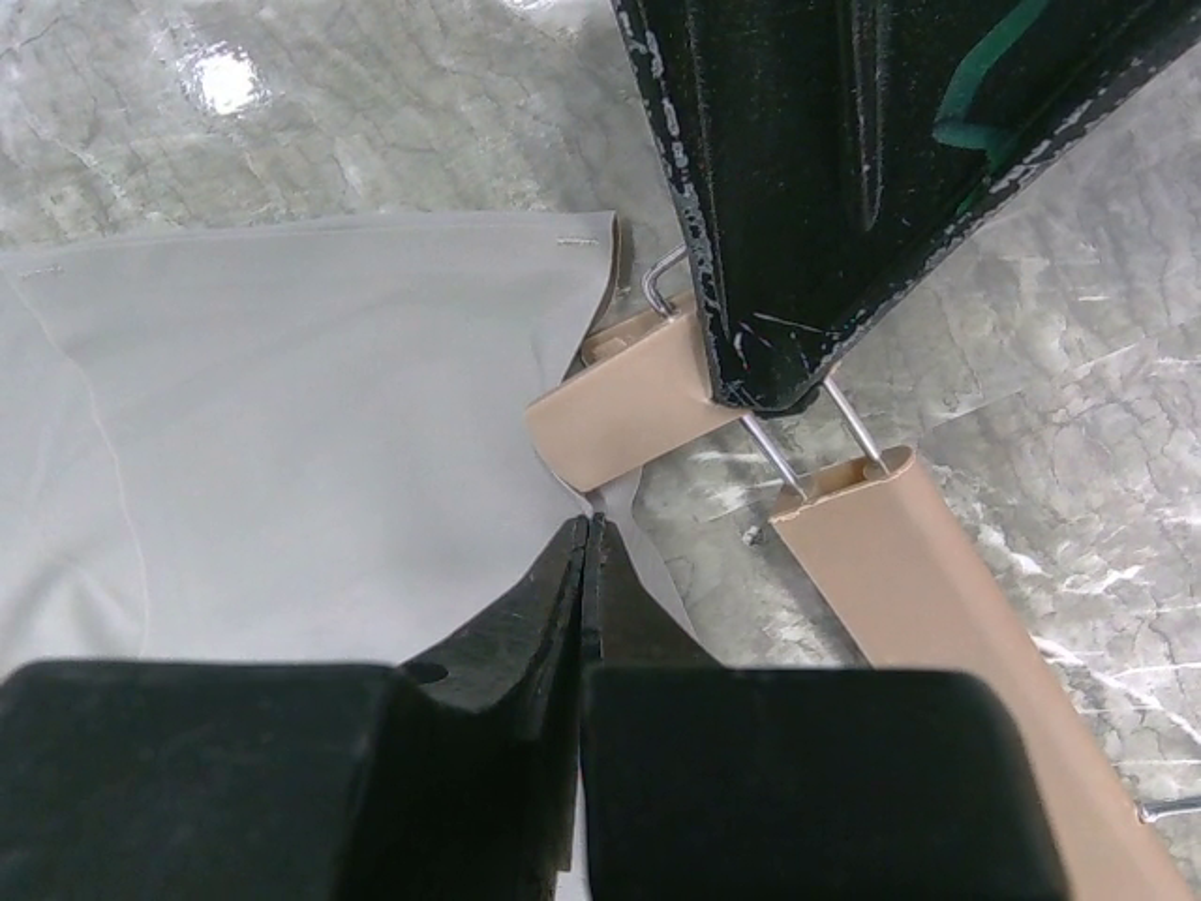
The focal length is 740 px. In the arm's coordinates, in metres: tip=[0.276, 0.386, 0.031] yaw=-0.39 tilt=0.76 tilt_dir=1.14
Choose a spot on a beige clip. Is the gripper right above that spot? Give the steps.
Beige clip: pixel (635, 404)
Spot straight below the gripper: (588, 521)
Gap right in the image: about 0.008 m
Gap up in the image: about 0.028 m
Image right, in the arm's axes = (cos(yaw), sin(yaw)) = (cos(-0.39), sin(-0.39)) = (0.925, -0.380)
Image up, in the arm's axes = (-sin(yaw), cos(yaw)) = (0.380, 0.925)
Move = gap right * image right + gap up * image up = 0.008 * (0.925, -0.380) + 0.028 * (0.380, 0.925) = (0.018, 0.023) m
Target = tip + move = (0.276, 0.386) + (0.018, 0.023) = (0.294, 0.409) m
Length of the move = sqrt(0.018^2 + 0.023^2) = 0.029 m
Lined up (within 0.02 m)? 0.029 >= 0.02, so no
